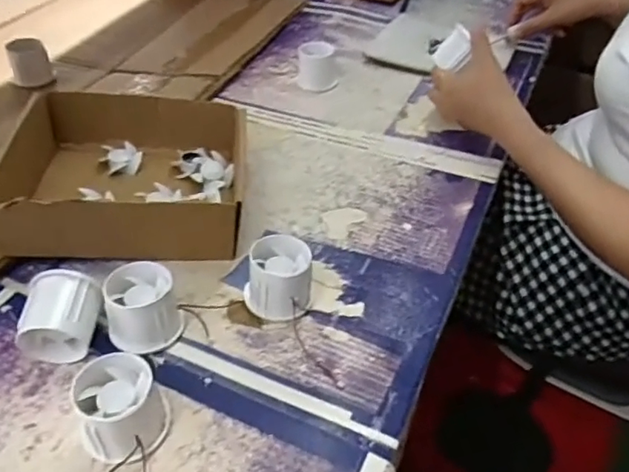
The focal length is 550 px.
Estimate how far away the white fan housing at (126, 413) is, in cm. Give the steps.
Edge pixels: (114, 352), (146, 453)
Real size ≈ 7.1 cm
Apparent size = √((146 − 114)² + (453 − 352)²) = 106 px
Depth = focal length × real size ÷ apparent size = 550 × 7.1 ÷ 106 = 36.8 cm
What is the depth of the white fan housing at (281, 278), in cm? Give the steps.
Edge pixels: (276, 234), (276, 321)
Real size ≈ 7.4 cm
Apparent size = 321 − 234 = 87 px
Depth = focal length × real size ÷ apparent size = 550 × 7.4 ÷ 87 = 46.8 cm
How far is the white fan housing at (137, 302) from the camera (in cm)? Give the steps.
Edge pixels: (141, 261), (141, 355)
Real size ≈ 7.4 cm
Apparent size = 355 − 261 = 94 px
Depth = focal length × real size ÷ apparent size = 550 × 7.4 ÷ 94 = 43.3 cm
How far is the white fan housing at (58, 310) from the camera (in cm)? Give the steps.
Edge pixels: (58, 269), (58, 363)
Real size ≈ 7.3 cm
Apparent size = 363 − 269 = 94 px
Depth = focal length × real size ÷ apparent size = 550 × 7.3 ÷ 94 = 42.7 cm
